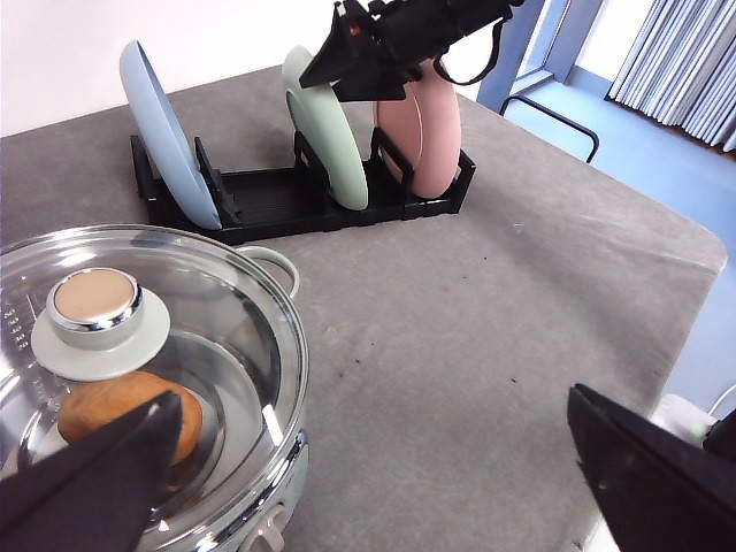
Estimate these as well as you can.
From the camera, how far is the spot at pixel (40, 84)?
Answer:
About 67.3 cm.
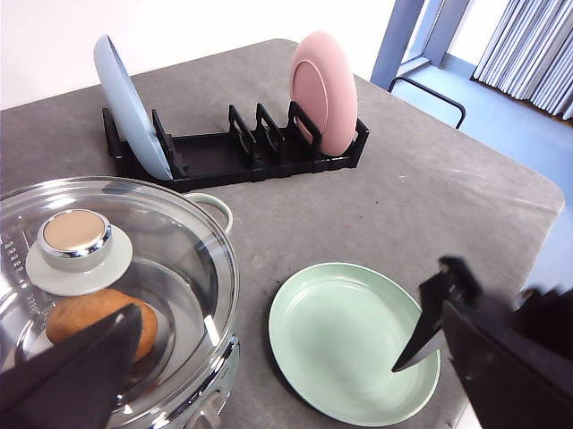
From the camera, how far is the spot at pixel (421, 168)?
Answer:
About 79.2 cm.
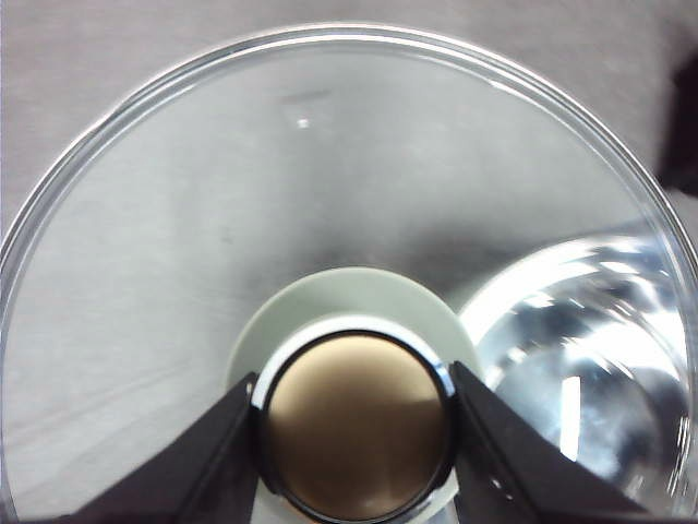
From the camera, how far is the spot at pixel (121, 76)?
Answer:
About 44.2 cm.
